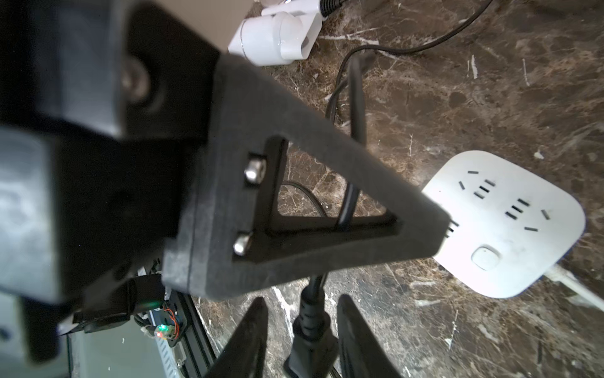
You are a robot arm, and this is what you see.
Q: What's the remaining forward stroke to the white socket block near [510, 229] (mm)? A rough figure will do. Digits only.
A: 77
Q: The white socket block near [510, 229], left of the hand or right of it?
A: right
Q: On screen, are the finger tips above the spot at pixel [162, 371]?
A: yes
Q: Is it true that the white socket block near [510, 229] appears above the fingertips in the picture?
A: yes
